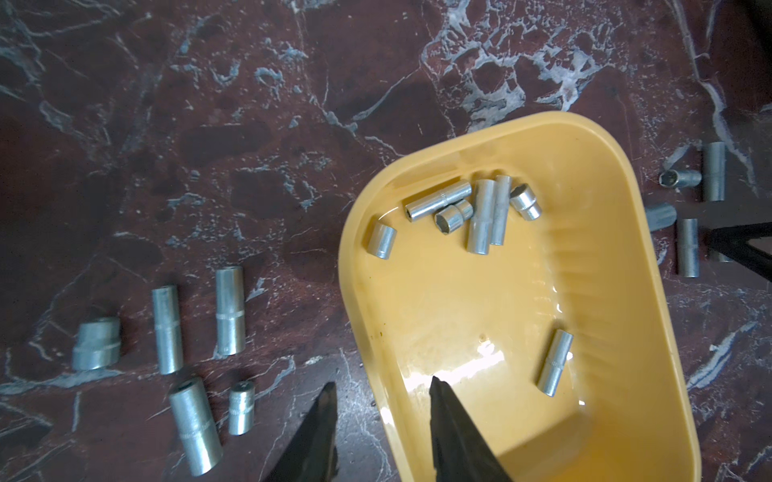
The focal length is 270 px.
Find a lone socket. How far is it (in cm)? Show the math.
Pixel: (556, 363)
Edge pixels: (544, 393), (565, 332)
Size in the image = √((565 − 544)² + (393 − 332)²) = 65 px
Actual size ≈ 4.5 cm
Distance = focal length × actual size ÷ size in the image = 270 × 4.5 ÷ 65 = 18.7 cm
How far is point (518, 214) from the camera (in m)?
0.204
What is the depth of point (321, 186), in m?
0.180
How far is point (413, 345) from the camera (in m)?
0.189
